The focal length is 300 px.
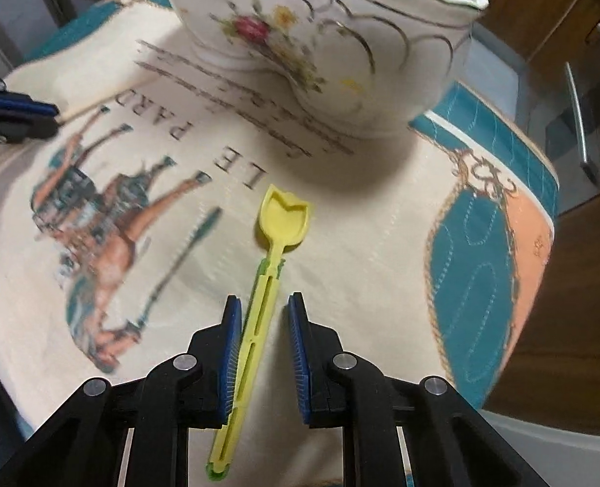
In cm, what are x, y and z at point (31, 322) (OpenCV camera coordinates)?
(-13.7, 4.4, 10.6)

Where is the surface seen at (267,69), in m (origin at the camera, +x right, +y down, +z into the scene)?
(-0.018, -0.106, 0.160)

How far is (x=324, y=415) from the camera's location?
0.226ft

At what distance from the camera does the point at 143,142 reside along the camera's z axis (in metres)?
0.140

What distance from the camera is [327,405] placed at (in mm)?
71

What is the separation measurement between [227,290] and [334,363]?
64mm

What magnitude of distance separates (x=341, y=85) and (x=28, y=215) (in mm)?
180

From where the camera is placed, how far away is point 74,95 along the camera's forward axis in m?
0.141

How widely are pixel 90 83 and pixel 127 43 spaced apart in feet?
0.144

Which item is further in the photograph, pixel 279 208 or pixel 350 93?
pixel 279 208

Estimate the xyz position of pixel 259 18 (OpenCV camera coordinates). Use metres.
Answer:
(-0.016, -0.103, 0.109)

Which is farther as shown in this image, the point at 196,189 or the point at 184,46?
the point at 184,46

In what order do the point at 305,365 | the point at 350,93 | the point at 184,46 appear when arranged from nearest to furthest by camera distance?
the point at 305,365 < the point at 350,93 < the point at 184,46

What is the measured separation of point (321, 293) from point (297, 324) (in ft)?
0.104

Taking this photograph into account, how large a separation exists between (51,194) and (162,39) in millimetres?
131

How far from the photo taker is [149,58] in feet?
0.508

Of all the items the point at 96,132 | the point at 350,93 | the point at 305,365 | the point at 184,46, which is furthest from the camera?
the point at 184,46

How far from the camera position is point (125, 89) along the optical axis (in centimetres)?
14.7

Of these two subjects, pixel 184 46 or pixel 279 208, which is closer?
pixel 279 208

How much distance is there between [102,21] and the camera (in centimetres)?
16.0

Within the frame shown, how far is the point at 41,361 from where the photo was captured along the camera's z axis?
4.02 inches

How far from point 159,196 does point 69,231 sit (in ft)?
0.177

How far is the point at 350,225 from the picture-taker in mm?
145
